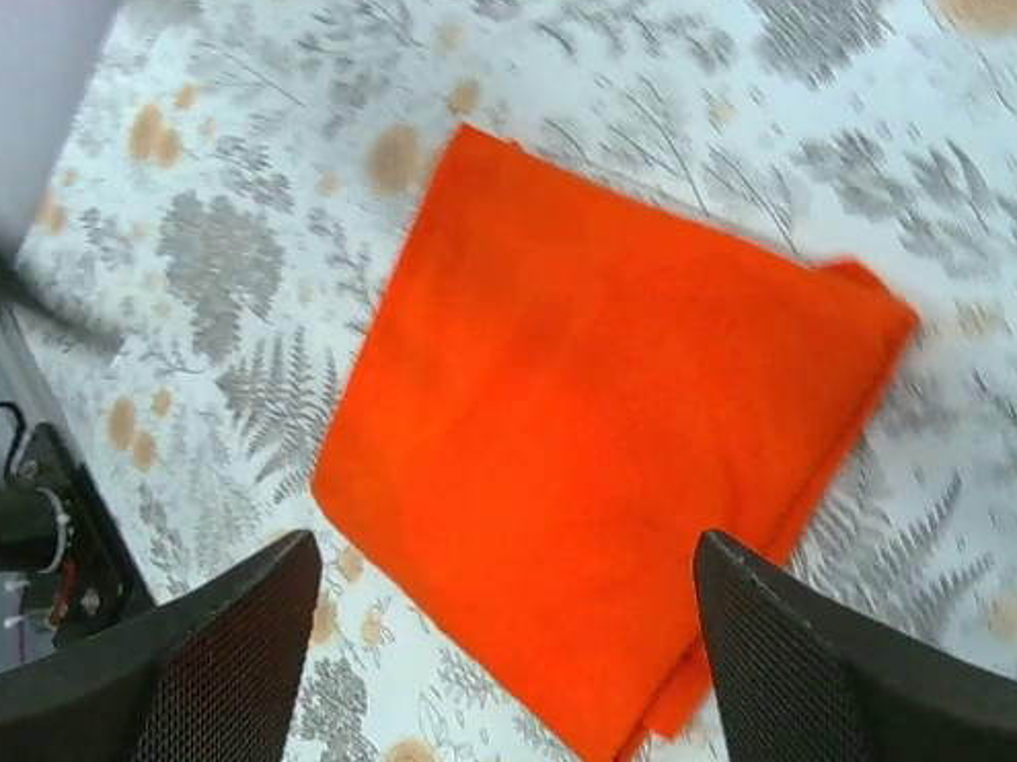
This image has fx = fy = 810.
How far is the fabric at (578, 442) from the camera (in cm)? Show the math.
True size ≈ 20.1 cm
Endpoints: (473, 654), (688, 222)
Size in pixels = √((688 − 473)² + (654 − 222)²) = 483 px
Distance = focal length × true size ÷ size in pixels = 810 × 20.1 ÷ 483 = 33.7 cm
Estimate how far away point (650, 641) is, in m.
0.304
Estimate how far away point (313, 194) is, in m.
0.480
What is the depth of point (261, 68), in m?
0.521
